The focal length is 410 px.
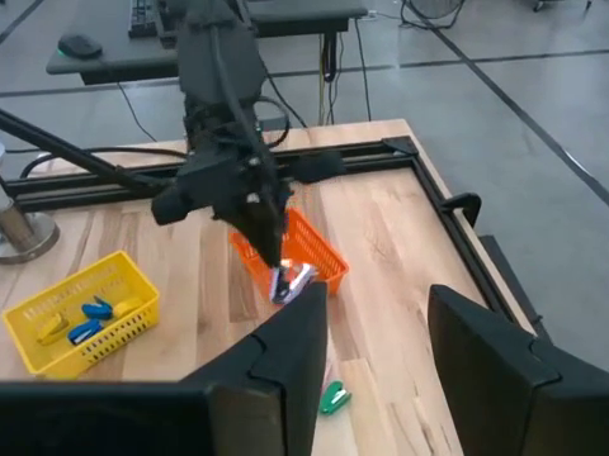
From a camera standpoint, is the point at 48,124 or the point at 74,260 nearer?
the point at 74,260

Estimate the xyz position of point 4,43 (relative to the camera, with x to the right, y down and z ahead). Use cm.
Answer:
(-238.1, -147.4, 349.5)

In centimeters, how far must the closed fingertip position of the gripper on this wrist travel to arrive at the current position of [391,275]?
52.0

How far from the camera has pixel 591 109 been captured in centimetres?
260.7

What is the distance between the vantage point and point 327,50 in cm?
145.2

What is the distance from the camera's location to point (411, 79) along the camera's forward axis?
2.970 m

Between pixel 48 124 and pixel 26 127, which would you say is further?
pixel 48 124

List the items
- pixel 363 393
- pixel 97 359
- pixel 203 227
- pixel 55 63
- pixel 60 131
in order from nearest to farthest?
1. pixel 363 393
2. pixel 97 359
3. pixel 203 227
4. pixel 55 63
5. pixel 60 131

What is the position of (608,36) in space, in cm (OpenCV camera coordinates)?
(278.2, -176.3, 351.8)

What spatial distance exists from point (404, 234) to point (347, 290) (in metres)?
0.150

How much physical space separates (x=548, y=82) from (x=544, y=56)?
1.734 ft

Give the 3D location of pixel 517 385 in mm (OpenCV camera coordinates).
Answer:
(32, 24, 59)

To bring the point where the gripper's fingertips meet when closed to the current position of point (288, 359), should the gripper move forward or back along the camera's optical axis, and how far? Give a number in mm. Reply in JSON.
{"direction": "back", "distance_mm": 41}

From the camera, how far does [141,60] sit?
1041mm

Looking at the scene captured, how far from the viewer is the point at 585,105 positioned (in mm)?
2650

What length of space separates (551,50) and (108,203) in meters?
3.837

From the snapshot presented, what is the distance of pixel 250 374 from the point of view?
6.2 cm

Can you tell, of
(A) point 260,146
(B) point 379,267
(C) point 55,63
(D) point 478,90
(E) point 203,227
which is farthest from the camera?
(D) point 478,90

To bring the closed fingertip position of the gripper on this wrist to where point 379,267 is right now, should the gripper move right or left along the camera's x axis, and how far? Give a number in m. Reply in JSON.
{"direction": "right", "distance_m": 0.096}

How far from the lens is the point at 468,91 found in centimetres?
282.3

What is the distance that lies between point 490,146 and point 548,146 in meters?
0.359

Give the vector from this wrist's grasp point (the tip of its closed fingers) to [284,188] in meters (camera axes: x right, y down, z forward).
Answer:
(-0.038, -0.057, 0.294)

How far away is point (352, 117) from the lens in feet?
8.537

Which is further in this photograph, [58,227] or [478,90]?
[478,90]

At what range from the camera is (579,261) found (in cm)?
168.2

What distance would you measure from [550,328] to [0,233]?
5.362 ft

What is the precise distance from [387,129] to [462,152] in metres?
1.593
